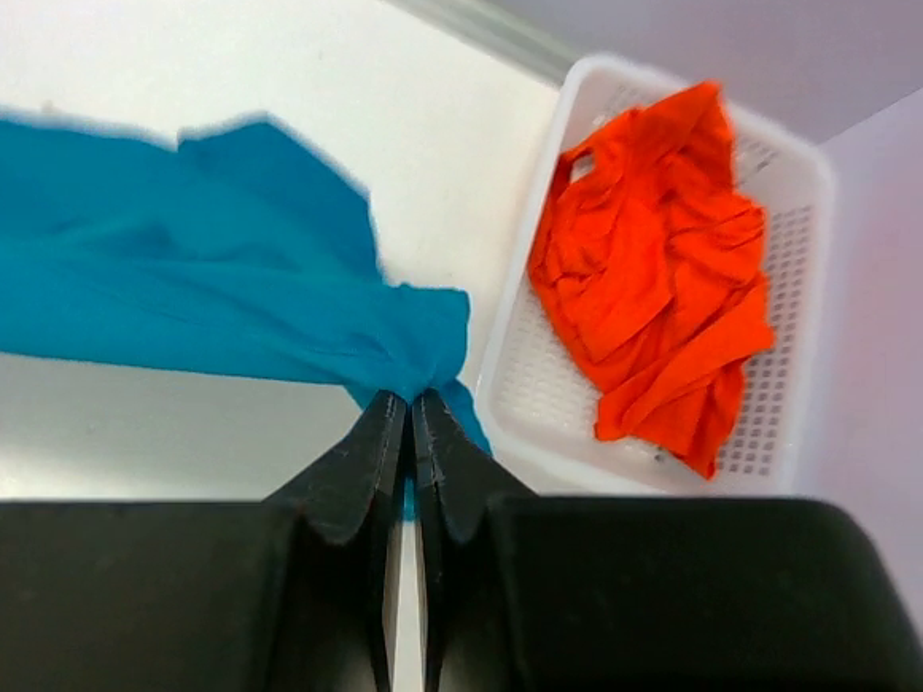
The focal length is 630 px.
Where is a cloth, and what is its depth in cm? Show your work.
Pixel: (648, 282)
Endpoints: (604, 128), (718, 449)
Apparent span = sqrt((718 - 604)^2 + (449 - 128)^2) = 341 px
Actual span ≈ 29.9 cm
Depth = focal length * actual span / apparent span = 630 * 29.9 / 341 = 55.2 cm
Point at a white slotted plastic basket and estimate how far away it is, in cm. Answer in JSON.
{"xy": [535, 401], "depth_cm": 56.2}
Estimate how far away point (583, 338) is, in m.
0.565
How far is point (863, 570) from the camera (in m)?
0.032
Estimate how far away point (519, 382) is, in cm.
56.2
